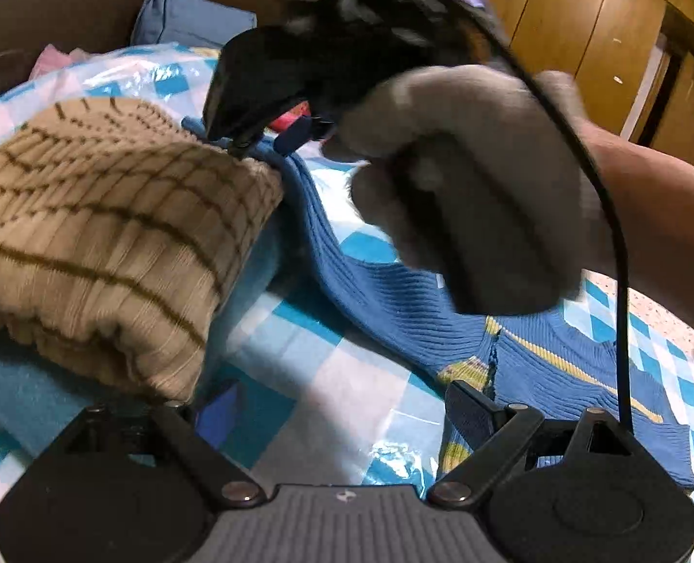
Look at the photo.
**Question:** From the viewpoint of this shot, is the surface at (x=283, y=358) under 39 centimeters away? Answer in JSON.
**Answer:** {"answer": true}

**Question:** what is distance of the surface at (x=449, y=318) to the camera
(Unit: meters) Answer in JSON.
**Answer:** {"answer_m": 0.281}

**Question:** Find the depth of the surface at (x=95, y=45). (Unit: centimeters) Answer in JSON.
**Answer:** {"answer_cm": 46.2}

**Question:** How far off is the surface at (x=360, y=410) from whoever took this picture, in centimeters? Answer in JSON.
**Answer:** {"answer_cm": 21.1}

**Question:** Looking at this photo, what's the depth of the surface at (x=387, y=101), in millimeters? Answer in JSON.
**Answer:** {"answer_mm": 106}

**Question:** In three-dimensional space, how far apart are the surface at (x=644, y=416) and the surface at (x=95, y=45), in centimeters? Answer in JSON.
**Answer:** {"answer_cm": 104.9}

